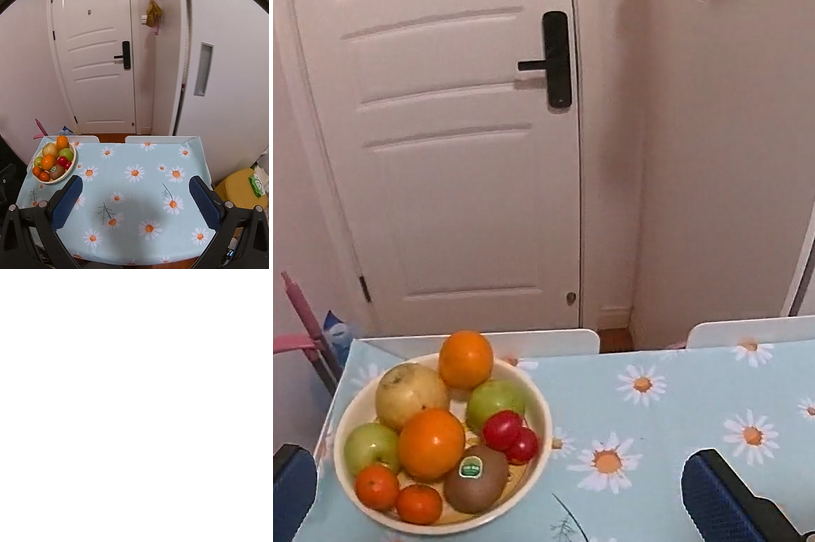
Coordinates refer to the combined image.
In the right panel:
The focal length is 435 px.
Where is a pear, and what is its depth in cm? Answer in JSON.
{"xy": [410, 392], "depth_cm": 36.4}
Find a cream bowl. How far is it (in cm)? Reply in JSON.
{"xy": [541, 420], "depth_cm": 36.0}
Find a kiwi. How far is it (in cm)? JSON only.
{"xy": [477, 487], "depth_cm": 31.1}
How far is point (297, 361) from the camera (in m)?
1.03
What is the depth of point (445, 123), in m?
1.08
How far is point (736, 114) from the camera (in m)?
0.55
